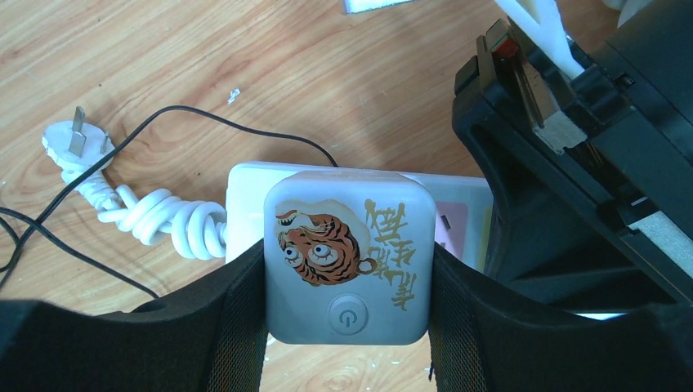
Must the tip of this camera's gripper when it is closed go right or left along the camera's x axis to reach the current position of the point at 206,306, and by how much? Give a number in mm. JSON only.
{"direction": "left", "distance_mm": 31}

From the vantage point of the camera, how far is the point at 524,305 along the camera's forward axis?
3.19 inches

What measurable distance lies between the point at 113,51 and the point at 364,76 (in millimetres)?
151

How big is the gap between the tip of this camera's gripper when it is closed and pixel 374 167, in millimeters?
72

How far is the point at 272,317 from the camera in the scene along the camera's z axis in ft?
0.387

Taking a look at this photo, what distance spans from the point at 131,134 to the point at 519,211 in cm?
21.6

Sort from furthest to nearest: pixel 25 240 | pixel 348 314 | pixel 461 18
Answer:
pixel 25 240 → pixel 461 18 → pixel 348 314

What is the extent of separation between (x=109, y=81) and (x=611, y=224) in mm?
259

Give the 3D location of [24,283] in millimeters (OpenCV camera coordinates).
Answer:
(-212, 54, 226)

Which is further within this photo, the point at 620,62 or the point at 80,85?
the point at 80,85

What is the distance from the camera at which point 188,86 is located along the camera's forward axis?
0.209m

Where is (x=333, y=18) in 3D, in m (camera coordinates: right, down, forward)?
(-0.011, -0.104, 0.201)

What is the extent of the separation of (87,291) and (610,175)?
283mm

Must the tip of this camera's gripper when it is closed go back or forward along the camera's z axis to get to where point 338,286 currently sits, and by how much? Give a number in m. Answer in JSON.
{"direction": "back", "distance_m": 0.035}

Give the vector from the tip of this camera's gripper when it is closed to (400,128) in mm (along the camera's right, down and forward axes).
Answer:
(28, -60, 57)

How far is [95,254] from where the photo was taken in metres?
0.222

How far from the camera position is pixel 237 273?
0.333ft

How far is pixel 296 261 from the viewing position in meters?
0.113

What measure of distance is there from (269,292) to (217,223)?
9.3 cm

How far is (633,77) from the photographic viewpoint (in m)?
0.088

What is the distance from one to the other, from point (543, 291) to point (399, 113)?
0.119m

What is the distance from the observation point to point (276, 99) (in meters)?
0.207

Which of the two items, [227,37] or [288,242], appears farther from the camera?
[227,37]

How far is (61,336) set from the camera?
4.2 centimetres

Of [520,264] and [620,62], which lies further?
[520,264]

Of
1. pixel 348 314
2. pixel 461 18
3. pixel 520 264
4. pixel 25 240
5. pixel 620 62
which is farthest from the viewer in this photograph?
pixel 25 240

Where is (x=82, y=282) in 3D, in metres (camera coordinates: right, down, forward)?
(-0.174, 0.053, 0.224)
